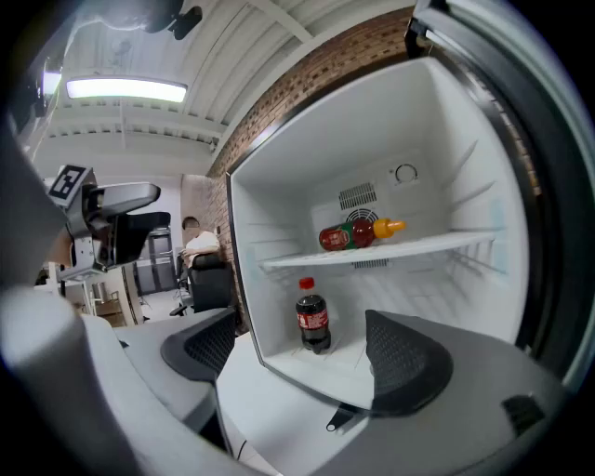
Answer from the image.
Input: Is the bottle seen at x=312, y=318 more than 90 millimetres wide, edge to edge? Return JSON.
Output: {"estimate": false}
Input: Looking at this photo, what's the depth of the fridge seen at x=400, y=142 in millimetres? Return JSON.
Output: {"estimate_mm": 197}
